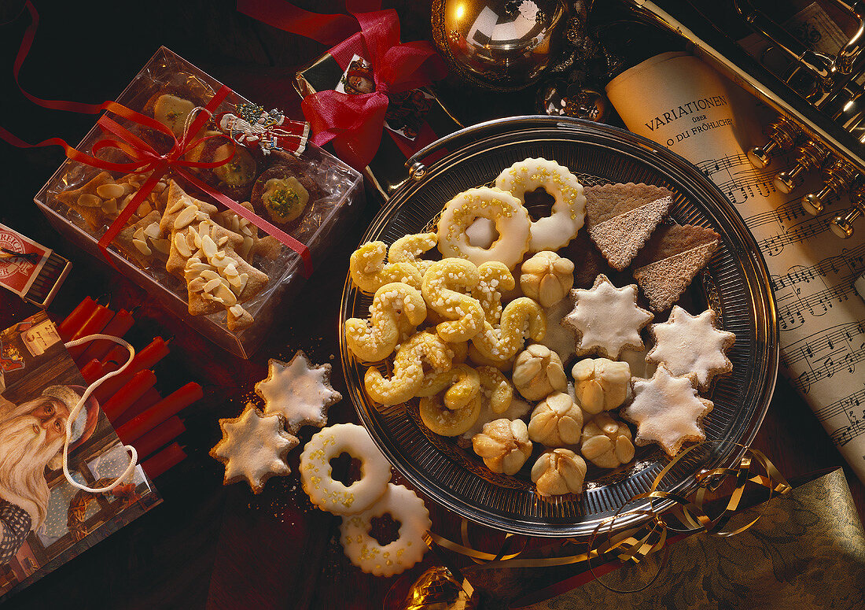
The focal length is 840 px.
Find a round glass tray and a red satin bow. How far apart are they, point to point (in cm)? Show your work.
Round glass tray: at (710, 286), depth: about 55.7 cm
Red satin bow: at (372, 108), depth: about 59.8 cm
Difference in the image plane: about 26.1 cm
Depth difference = 59.8 - 55.7 = 4.1 cm
Total distance = sqrt(difference in the image plane^2 + depth difference^2) = sqrt(26.1^2 + 4.1^2) = 26.4 cm
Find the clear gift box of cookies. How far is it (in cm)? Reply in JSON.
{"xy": [204, 201], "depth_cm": 59.2}
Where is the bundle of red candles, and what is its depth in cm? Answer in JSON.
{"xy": [130, 385], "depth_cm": 58.1}
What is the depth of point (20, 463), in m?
0.551
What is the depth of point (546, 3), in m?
0.567
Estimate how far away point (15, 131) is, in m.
0.642
